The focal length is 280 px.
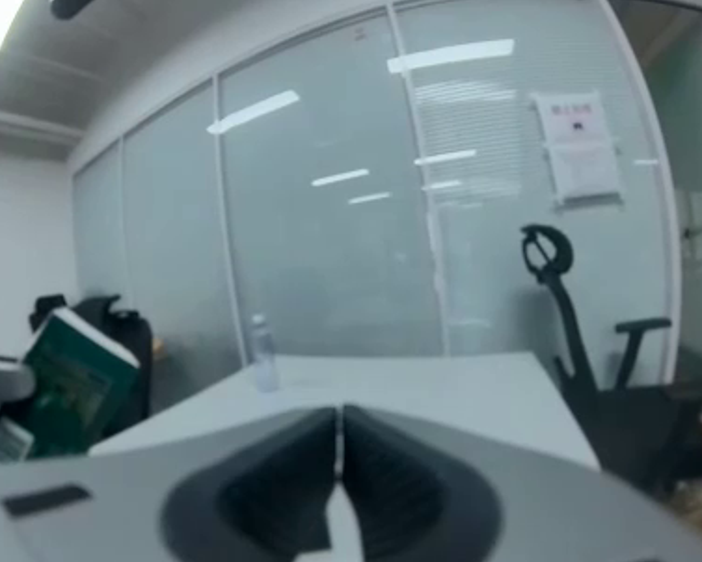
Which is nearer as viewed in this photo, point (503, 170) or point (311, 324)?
point (503, 170)

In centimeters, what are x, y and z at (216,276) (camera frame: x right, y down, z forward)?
(-78.0, -2.5, 152.3)

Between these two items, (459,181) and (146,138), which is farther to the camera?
(146,138)

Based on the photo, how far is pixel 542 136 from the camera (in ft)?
3.152

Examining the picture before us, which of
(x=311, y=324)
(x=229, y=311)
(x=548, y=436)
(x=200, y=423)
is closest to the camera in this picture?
(x=548, y=436)

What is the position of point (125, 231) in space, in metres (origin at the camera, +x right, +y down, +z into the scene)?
(-1.759, -0.379, 1.794)

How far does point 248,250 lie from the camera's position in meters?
1.436

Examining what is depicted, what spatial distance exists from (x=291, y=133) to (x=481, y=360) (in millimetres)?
1315

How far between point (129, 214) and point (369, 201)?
1875mm

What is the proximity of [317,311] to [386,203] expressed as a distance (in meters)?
0.601

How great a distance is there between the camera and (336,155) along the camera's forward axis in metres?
1.235

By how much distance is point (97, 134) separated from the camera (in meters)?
1.912

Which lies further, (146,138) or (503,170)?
(146,138)

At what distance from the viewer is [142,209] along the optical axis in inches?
67.11

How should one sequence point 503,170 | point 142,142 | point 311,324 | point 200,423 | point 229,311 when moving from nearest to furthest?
point 200,423 < point 503,170 < point 311,324 < point 229,311 < point 142,142

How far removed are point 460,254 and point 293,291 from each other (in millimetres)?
803

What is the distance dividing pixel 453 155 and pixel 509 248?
0.451 meters

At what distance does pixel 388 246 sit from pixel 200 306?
3.940 feet

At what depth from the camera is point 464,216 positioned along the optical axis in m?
1.100

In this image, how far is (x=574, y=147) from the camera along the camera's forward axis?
0.918 metres

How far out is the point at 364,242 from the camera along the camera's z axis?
1.238m

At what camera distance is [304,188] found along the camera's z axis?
1.301 m

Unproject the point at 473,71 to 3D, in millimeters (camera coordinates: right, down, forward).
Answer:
(553, -920, 1007)
